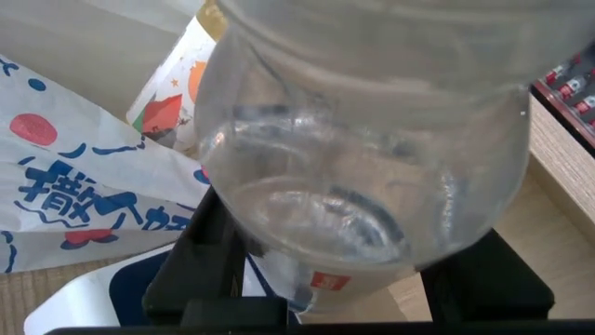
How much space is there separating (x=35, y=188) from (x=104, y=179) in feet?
0.134

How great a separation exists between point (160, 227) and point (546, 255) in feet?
1.213

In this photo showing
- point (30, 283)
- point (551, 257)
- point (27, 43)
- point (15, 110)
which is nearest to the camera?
point (15, 110)

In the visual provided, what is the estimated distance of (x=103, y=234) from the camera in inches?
6.75

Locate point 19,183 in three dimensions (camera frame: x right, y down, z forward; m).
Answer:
(-0.130, 0.009, 0.140)

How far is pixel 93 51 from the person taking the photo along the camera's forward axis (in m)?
0.243

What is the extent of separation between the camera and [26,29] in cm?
20.9

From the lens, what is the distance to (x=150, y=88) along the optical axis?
0.237 m

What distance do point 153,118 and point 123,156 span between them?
0.403 ft

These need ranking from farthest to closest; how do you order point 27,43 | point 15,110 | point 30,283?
1. point 27,43
2. point 30,283
3. point 15,110

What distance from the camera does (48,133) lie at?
0.116 m

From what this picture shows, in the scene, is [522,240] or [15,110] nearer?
[15,110]

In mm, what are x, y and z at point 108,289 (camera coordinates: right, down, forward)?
(-80, 54, 127)

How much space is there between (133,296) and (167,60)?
17.0cm

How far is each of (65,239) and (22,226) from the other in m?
0.022

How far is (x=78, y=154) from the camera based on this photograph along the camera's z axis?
123mm

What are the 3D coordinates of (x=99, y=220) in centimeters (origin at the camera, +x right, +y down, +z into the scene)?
(-10.9, 3.1, 16.5)

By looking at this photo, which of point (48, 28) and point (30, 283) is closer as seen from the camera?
point (30, 283)

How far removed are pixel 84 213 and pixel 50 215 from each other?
0.046ft

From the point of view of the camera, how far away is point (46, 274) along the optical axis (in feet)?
0.528

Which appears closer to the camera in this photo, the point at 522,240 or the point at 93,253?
the point at 93,253

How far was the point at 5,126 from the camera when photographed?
10.8 cm

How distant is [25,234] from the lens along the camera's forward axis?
0.148m
